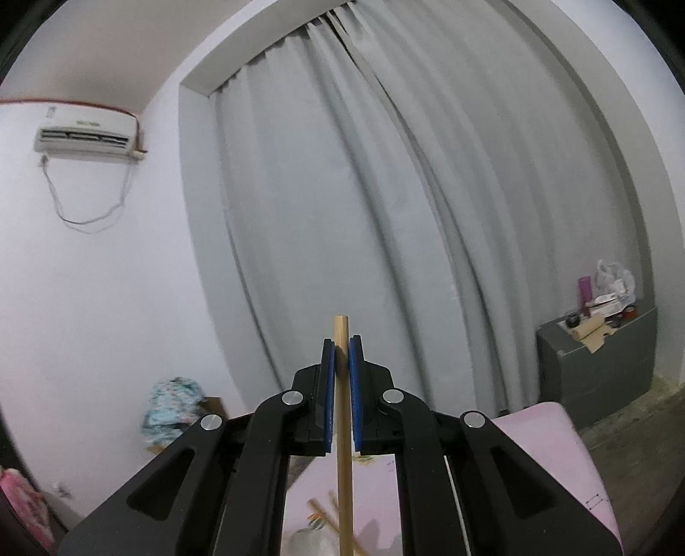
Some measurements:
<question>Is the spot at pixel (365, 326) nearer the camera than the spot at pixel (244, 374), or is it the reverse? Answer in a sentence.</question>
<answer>That's the spot at pixel (365, 326).</answer>
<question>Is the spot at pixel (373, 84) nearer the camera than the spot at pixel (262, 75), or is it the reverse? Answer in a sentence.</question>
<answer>That's the spot at pixel (373, 84).</answer>
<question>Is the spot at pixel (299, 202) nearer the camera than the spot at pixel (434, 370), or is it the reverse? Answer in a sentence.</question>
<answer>That's the spot at pixel (434, 370).</answer>
